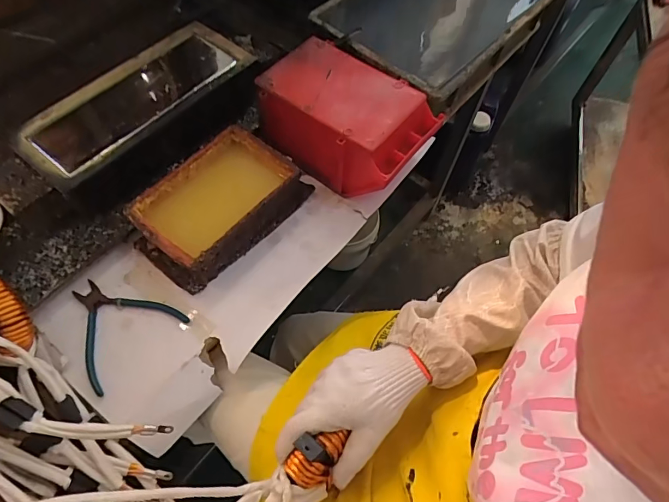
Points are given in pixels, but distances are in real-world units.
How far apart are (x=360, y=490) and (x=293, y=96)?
1.577ft

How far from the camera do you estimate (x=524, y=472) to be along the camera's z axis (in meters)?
0.249

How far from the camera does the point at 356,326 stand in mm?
634

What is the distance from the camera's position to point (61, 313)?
1.774ft

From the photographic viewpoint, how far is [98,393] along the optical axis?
0.501 meters

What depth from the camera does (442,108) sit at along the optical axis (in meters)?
0.766

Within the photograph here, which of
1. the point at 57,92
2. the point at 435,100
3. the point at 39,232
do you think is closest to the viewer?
the point at 39,232

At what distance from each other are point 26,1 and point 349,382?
3.196 feet

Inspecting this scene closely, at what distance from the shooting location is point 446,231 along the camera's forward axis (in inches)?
62.11

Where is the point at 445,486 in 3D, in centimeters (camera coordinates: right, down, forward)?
(10.0, 21.2, 38.8)

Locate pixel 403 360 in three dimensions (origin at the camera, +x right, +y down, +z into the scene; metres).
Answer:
(0.065, 0.103, 0.406)

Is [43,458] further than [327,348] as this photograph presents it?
No

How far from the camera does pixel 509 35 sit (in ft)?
2.511

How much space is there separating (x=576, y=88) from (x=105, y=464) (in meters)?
2.337

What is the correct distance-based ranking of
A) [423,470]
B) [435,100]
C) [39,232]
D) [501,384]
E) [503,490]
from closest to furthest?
1. [503,490]
2. [501,384]
3. [423,470]
4. [39,232]
5. [435,100]

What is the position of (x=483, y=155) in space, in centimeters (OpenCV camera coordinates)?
(60.6, -38.9, 175.3)

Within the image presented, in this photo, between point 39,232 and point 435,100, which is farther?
point 435,100

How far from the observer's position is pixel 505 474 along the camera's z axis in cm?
25.6

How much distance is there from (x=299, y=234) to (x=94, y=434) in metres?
0.329

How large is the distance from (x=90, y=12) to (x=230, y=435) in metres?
0.850

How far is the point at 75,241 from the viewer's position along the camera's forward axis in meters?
0.596

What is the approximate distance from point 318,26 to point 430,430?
698 mm
